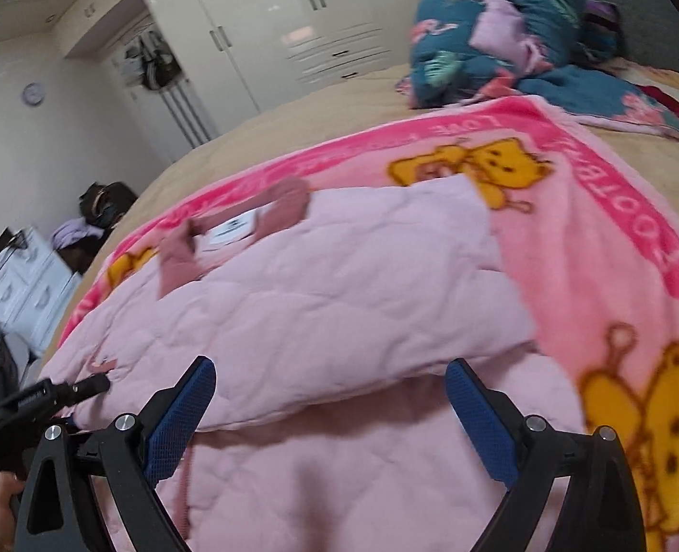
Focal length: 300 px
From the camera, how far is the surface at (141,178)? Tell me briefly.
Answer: The depth at the surface at (141,178) is 7.9 feet.
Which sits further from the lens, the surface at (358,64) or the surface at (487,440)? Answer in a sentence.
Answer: Between the surface at (358,64) and the surface at (487,440), the one that lies farther from the camera is the surface at (358,64).
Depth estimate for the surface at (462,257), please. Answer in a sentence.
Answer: Seen from the camera, the surface at (462,257) lies at a depth of 0.6 feet.
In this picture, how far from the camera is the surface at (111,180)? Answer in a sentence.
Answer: The surface at (111,180) appears at a camera distance of 6.5 feet.
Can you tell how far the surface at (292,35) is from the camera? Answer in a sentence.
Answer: In camera coordinates, the surface at (292,35) has a depth of 5.6 feet.
